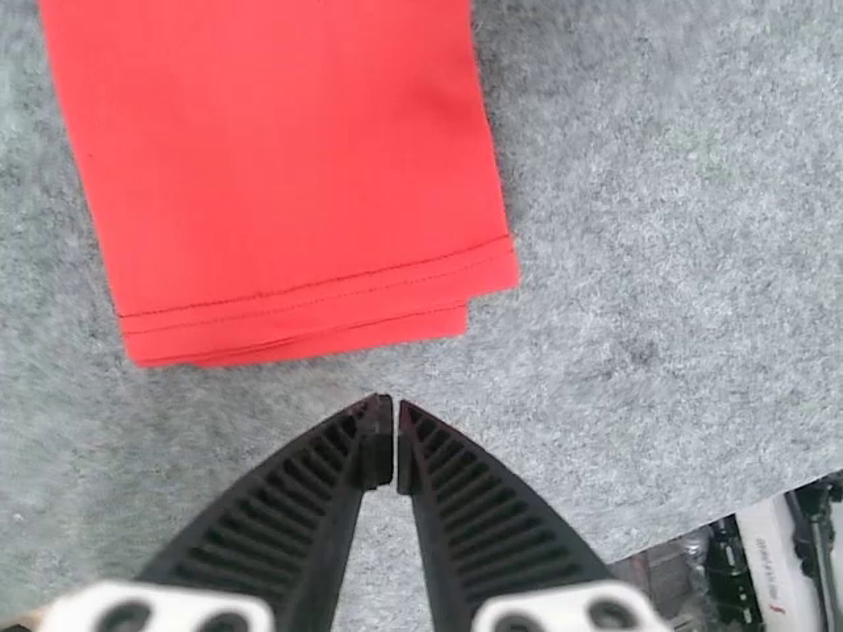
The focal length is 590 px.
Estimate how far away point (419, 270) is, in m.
0.225
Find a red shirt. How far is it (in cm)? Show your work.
Location: (277, 158)
Endpoints: (86, 193), (491, 129)
Size in pixels = sqrt((491 - 86)^2 + (193 - 129)^2) = 410 px
True size ≈ 14.8 cm
Depth = focal length * true size / size in pixels = 590 * 14.8 / 410 = 21.3 cm
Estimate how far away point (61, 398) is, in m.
0.247
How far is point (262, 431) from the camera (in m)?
0.262
